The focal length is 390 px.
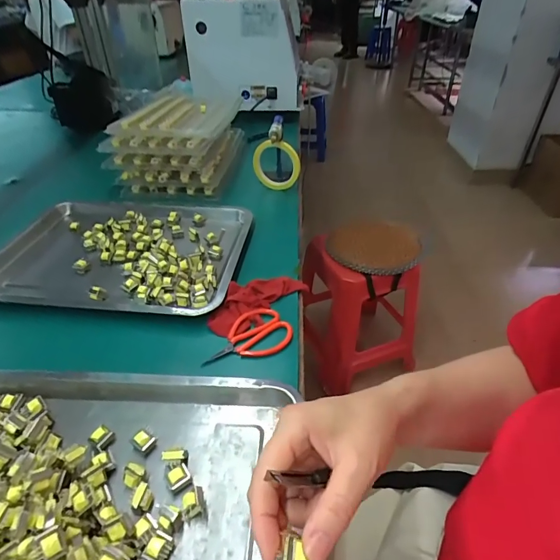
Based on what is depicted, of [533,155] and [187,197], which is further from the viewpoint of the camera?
[533,155]

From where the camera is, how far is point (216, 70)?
112.7cm

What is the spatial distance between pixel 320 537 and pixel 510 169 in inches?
102.64

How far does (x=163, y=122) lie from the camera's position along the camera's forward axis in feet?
2.388

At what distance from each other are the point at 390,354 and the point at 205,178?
0.782 meters

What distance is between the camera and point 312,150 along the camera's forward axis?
2.588 metres

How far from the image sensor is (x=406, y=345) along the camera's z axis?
3.937 ft

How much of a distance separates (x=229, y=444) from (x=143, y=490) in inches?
3.26

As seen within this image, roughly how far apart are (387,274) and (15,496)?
91.4 cm

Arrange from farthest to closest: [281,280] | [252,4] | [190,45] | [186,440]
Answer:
[190,45], [252,4], [281,280], [186,440]

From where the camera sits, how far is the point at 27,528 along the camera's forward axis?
28.5 centimetres

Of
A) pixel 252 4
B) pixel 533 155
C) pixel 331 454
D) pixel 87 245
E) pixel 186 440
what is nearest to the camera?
pixel 331 454

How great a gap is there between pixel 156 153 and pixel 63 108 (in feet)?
1.824

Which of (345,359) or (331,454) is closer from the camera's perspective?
(331,454)

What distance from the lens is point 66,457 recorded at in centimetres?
33.3

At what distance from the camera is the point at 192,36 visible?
1032 millimetres

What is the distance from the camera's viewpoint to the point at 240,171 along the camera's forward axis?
1.073m

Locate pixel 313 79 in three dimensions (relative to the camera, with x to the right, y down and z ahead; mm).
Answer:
(114, -692, 1336)

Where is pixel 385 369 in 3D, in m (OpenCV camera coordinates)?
(0.327, 0.279, 1.206)

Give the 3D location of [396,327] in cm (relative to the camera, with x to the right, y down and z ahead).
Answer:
(44.4, 18.2, 148.5)

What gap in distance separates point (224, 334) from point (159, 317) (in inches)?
3.47

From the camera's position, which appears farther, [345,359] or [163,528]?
[345,359]

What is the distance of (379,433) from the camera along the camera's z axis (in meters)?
0.246
